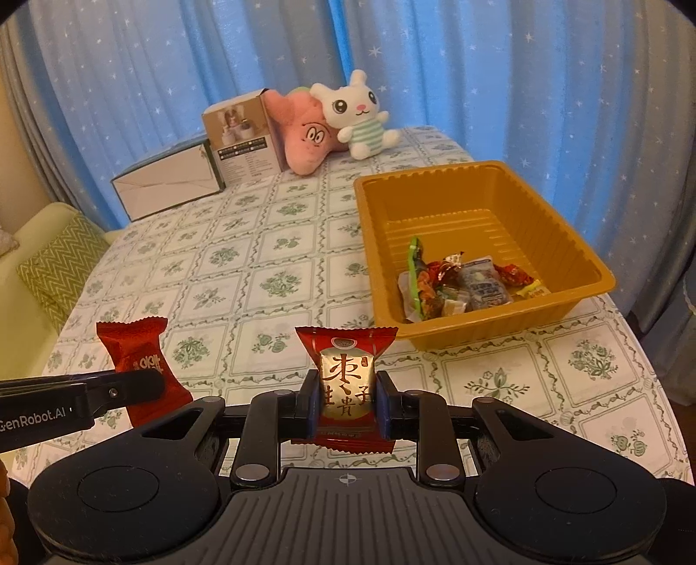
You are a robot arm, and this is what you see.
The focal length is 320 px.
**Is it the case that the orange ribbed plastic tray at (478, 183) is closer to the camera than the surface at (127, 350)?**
No.

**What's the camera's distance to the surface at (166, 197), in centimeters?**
Maybe 65.3 centimeters.

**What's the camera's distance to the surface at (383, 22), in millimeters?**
That's 566 millimeters.

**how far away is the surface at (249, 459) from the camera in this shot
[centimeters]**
Approximately 6.1 centimeters.

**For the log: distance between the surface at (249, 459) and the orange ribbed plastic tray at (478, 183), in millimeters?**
It's about 455 millimeters.

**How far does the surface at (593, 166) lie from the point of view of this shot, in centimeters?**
About 74.7 centimeters from the camera.

